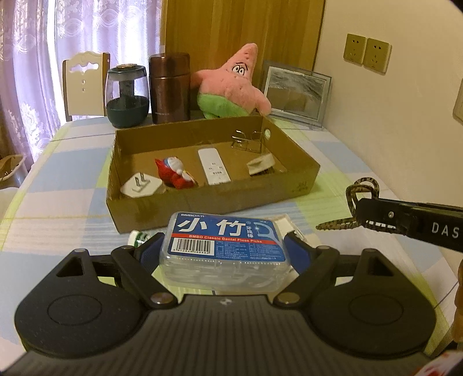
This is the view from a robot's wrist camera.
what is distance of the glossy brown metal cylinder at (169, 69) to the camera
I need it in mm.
462 millimeters
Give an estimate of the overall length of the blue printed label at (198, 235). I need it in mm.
70 millimeters
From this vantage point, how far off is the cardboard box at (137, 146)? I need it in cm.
42.0 centimeters
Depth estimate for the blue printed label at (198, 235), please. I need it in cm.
13.4 centimeters
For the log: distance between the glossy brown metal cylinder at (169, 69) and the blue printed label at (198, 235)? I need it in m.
0.466 meters
